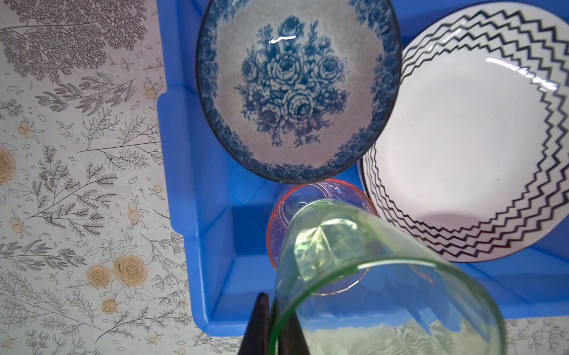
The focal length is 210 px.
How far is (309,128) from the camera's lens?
0.17m

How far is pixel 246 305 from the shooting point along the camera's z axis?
0.17 metres

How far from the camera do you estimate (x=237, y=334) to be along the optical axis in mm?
153

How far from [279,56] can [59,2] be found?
24.4 centimetres

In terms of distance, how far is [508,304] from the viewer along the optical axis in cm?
16.6

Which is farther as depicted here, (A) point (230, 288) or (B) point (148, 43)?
(B) point (148, 43)

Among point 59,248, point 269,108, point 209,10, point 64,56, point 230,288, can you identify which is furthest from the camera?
point 59,248

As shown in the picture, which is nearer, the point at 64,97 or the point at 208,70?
the point at 208,70

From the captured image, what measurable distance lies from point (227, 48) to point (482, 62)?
0.23 meters

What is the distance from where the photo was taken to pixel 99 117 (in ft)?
0.73

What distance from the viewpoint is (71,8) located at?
0.686 ft

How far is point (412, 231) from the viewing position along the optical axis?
0.21 m

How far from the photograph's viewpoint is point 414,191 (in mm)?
226

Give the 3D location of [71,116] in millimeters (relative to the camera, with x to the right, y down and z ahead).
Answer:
(-233, -63, 221)

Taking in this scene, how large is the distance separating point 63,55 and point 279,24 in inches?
9.42

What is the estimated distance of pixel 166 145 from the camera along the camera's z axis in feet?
0.44

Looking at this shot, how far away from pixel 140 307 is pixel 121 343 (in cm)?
5.8

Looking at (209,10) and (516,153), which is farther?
(516,153)

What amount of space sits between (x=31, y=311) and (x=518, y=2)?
0.58 metres

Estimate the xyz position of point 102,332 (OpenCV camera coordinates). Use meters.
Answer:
(-0.235, 0.187, 0.252)

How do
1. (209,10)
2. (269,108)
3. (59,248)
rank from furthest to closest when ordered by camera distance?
(59,248) → (269,108) → (209,10)

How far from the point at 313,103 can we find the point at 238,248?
6.71 inches

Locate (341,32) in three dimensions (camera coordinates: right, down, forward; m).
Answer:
(0.038, -0.090, 0.144)
